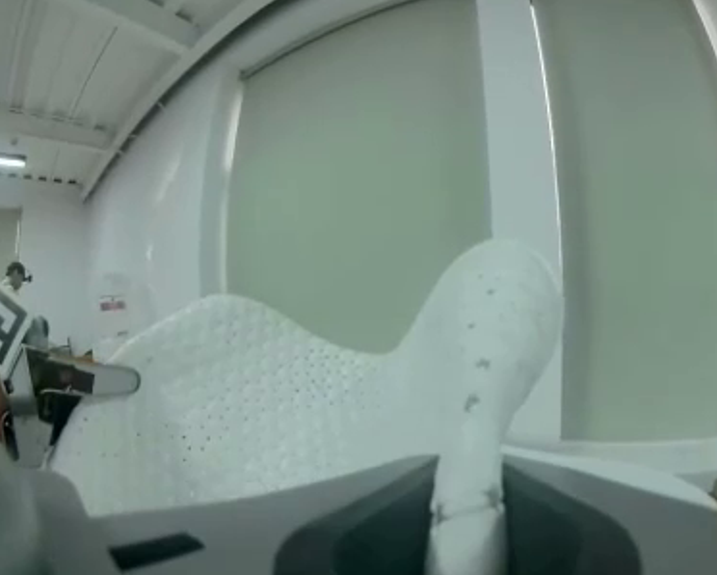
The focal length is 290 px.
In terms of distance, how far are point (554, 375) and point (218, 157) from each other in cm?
213.8

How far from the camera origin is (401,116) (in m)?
1.188

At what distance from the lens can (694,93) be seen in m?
0.510

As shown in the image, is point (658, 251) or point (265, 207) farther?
point (265, 207)

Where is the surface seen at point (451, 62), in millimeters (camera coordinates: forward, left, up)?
(1064, -329, 986)

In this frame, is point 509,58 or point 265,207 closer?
point 509,58

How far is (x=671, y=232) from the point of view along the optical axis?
1.994ft

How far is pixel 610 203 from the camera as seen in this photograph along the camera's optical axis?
2.421 feet

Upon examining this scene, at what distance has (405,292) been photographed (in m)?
1.160

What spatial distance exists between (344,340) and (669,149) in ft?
5.062

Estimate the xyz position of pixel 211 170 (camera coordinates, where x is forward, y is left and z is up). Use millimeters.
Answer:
(1790, 930, 703)

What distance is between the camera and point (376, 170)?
1248mm

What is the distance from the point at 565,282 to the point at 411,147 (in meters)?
0.823

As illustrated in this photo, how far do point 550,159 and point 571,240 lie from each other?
0.971ft

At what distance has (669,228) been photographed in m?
0.612

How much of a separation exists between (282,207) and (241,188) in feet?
1.364

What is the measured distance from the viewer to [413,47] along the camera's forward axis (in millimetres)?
1172

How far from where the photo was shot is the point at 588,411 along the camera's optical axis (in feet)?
2.495

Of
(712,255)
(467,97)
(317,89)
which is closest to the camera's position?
(712,255)

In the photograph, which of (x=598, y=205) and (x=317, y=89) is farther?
(x=317, y=89)

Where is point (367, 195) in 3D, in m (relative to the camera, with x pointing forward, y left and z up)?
(1.271, -0.026, 0.396)

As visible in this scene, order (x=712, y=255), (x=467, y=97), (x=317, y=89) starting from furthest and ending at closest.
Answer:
(x=317, y=89) > (x=467, y=97) > (x=712, y=255)

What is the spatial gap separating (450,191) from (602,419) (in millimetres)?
1051
